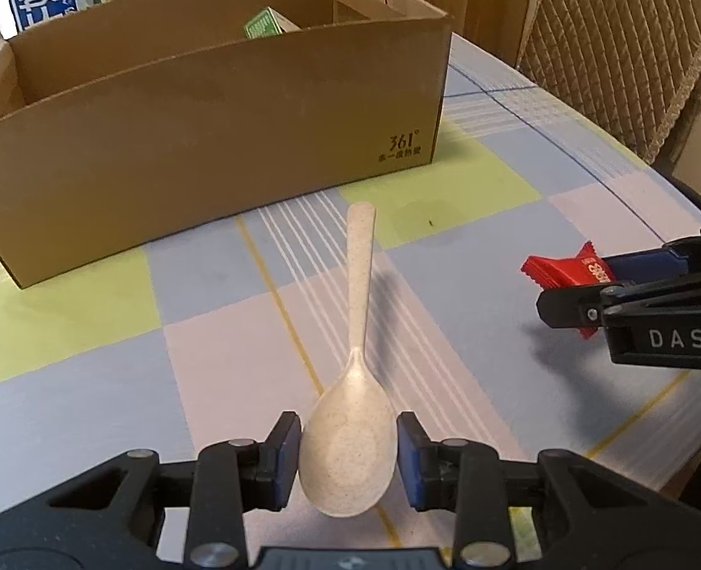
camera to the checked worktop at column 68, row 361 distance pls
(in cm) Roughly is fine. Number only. 23
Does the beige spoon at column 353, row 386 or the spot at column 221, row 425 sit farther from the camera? spot at column 221, row 425
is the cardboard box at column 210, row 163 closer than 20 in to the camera Yes.
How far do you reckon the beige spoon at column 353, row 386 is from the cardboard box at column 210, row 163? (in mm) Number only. 182
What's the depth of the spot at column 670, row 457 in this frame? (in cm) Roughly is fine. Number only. 20
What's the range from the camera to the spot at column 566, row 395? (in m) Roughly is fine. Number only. 0.23
